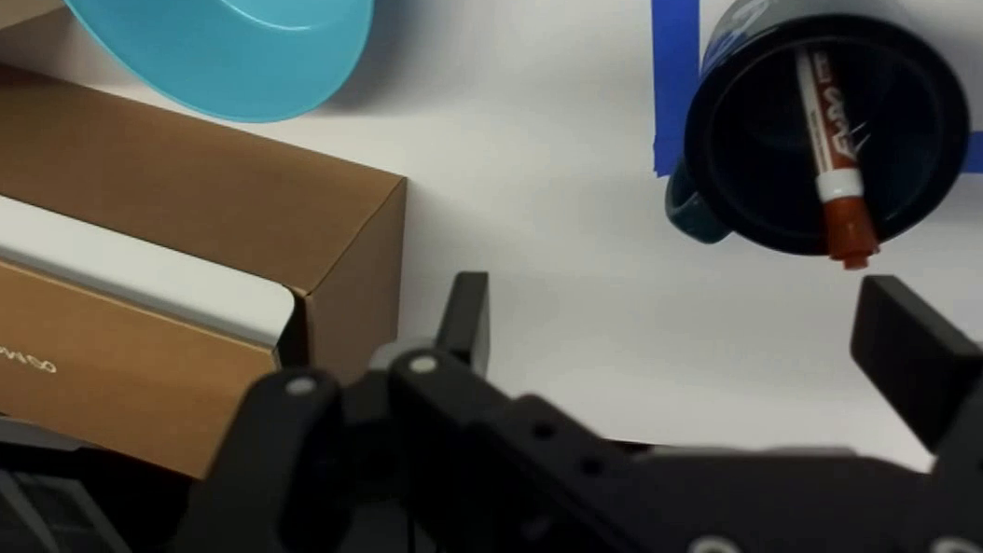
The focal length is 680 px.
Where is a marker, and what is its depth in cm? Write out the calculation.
Pixel: (837, 128)
Edge pixels: (819, 51), (856, 269)
Apparent span = sqrt((856 - 819)**2 + (269 - 51)**2) = 221 px
Real span ~ 9.3 cm
Depth = focal length * real span / apparent span = 680 * 9.3 / 221 = 28.6 cm
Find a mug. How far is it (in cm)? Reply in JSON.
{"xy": [754, 128], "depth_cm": 34.9}
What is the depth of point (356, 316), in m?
0.415
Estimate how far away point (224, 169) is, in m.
0.410
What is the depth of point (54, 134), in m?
0.408
